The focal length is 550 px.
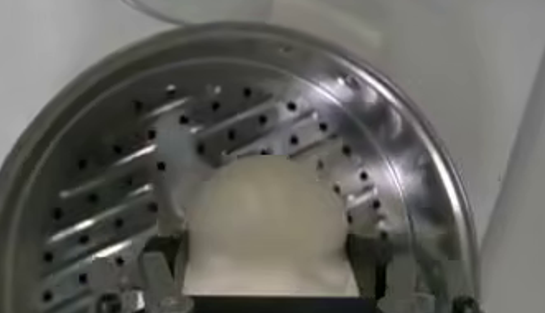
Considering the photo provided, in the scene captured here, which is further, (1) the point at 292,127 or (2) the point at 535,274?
(2) the point at 535,274

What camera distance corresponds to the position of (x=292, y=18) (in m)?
0.353

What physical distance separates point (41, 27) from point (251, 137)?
0.816 feet

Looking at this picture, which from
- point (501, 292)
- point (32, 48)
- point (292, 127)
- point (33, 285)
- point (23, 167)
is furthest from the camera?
point (501, 292)

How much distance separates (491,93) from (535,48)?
8.5cm

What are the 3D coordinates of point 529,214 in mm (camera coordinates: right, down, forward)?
(269, 60, 592)

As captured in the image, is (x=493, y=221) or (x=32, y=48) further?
(x=493, y=221)

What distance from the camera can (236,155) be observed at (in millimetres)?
386

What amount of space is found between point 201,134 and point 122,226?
0.268ft

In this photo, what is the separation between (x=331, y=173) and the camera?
40.4cm

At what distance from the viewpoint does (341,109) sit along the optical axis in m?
0.390

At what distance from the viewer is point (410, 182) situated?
0.377 metres

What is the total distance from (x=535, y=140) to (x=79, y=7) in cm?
51.0

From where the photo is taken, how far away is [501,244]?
606 millimetres

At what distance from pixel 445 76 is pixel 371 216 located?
0.897 ft

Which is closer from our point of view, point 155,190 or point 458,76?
point 155,190

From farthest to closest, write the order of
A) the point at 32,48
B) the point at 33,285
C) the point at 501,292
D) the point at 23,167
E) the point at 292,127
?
the point at 501,292
the point at 32,48
the point at 292,127
the point at 33,285
the point at 23,167

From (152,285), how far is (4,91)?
0.391m

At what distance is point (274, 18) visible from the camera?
13.92 inches

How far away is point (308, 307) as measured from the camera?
0.165 m

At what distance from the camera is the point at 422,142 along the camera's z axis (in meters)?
0.349

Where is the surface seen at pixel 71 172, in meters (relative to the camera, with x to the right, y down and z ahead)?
(-0.132, 0.010, 0.352)

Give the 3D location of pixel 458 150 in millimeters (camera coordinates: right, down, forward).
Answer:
(202, -7, 609)
